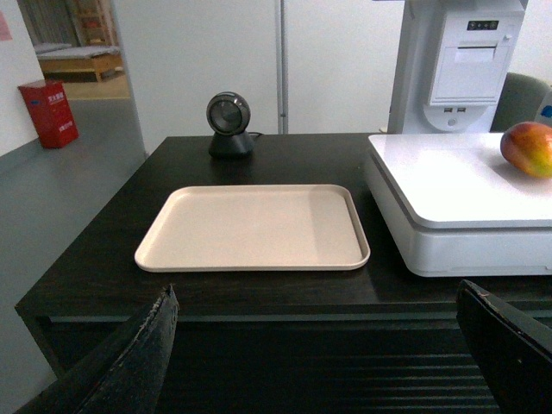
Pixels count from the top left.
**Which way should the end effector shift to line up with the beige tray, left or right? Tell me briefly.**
My answer: left.

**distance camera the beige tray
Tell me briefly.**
The depth is 51 cm.

